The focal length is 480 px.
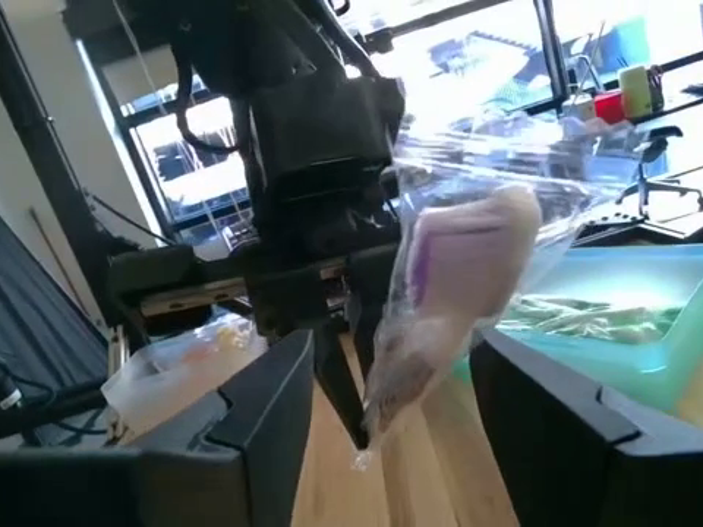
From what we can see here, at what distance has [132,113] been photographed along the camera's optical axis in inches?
134.99

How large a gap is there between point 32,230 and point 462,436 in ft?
11.73

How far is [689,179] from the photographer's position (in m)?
3.44

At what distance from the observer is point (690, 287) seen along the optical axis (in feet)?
1.42

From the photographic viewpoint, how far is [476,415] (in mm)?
409

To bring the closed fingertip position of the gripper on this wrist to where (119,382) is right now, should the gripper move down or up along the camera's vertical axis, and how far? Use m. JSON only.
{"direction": "down", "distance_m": 0.128}

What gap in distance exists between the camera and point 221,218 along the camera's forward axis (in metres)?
3.63

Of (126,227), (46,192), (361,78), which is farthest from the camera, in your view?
(126,227)

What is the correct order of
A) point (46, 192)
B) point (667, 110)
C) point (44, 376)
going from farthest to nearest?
point (44, 376) > point (667, 110) > point (46, 192)

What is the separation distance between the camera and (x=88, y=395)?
27.97 inches

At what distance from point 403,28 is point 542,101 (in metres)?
1.13

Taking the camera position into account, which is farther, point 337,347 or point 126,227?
point 126,227

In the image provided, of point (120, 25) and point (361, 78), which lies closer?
point (361, 78)

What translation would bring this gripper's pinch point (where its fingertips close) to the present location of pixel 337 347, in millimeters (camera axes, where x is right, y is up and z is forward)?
(-17, -17, 92)

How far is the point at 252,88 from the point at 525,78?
363.7cm

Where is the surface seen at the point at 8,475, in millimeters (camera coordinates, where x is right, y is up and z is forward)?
(-25, -16, 35)

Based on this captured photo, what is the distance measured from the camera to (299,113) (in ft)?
0.57

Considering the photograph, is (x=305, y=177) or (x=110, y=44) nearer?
(x=305, y=177)

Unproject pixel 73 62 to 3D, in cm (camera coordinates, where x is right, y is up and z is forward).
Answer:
(-186.2, 135.1, 317.5)

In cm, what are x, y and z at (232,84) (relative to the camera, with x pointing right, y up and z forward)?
(-5.3, 8.0, 21.2)

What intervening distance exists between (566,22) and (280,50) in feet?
12.58

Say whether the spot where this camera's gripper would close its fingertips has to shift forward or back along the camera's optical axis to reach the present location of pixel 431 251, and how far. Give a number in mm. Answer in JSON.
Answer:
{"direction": "back", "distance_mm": 19}

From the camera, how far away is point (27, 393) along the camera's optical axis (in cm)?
73.9

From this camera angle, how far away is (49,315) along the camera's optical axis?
9.287ft

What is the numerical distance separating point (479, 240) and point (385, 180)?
134 millimetres

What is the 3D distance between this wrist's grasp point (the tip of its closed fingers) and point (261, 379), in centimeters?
4.1

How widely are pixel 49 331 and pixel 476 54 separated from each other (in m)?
3.31
